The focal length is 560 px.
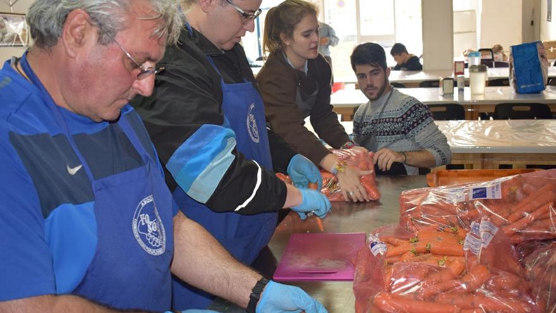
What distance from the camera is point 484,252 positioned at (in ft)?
4.66

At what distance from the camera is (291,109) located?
2.85 metres

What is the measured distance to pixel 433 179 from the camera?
7.63 feet

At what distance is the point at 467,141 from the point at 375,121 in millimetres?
770

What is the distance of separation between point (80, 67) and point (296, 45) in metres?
1.90

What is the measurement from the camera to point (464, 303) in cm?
128

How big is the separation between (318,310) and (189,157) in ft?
1.75

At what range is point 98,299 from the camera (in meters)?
1.14

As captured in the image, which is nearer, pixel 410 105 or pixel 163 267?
pixel 163 267

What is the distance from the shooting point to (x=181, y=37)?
171 centimetres

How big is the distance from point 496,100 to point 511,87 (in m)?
0.63

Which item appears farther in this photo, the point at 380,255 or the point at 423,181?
the point at 423,181

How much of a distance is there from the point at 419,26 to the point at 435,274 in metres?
11.6

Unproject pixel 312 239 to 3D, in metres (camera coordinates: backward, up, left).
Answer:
(-1.90, -0.28, -0.12)

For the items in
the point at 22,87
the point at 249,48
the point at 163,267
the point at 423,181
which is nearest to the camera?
the point at 22,87

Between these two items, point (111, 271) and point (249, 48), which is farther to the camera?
point (249, 48)

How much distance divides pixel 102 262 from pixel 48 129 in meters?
0.28

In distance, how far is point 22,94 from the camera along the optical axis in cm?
106

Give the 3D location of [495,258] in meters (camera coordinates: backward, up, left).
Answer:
(-1.42, -0.26, -0.56)

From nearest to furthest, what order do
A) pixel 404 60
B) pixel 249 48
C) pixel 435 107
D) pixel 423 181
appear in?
pixel 423 181, pixel 435 107, pixel 404 60, pixel 249 48

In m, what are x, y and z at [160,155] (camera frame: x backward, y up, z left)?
(-1.54, 0.00, 0.33)

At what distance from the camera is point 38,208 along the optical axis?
100 cm

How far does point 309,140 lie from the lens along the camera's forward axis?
8.69ft
